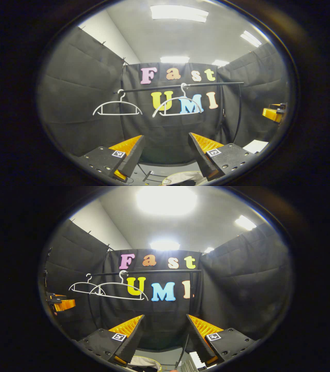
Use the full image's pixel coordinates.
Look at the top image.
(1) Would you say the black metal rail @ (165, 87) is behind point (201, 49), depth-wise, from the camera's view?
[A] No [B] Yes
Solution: A
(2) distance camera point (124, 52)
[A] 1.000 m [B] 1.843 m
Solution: B
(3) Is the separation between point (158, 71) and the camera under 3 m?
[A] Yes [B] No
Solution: A
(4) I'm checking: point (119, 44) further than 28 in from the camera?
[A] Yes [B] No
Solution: A
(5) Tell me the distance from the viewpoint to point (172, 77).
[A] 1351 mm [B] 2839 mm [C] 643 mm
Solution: A
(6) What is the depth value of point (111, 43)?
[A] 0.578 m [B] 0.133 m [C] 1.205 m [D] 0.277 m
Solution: C
